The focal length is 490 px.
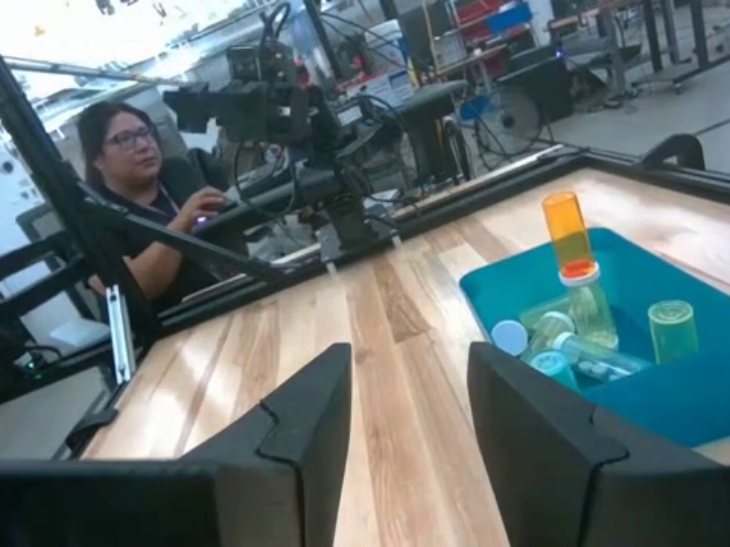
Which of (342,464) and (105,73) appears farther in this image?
(105,73)

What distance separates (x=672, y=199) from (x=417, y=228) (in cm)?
33.8

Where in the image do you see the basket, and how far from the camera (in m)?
[682,401], 0.253 m

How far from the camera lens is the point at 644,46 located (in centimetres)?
394.4

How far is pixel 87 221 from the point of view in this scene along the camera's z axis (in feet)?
2.404

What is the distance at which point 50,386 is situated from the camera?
2.635 ft

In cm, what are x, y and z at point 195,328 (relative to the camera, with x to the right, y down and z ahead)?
(-26.1, 8.6, 76.1)

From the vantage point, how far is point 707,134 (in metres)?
2.803

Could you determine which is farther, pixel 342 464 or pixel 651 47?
pixel 651 47

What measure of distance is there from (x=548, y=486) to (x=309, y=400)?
0.121 feet

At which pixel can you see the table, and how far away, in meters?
(317,365), 0.092 meters

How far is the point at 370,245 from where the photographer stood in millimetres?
736

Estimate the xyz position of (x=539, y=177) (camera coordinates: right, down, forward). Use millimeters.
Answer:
(266, -148, 756)

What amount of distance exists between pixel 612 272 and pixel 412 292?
234 millimetres

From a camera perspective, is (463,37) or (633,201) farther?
(463,37)

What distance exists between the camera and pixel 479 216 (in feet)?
2.391

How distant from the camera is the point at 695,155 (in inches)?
23.87

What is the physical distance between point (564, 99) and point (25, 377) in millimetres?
3758

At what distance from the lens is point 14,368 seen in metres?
0.792
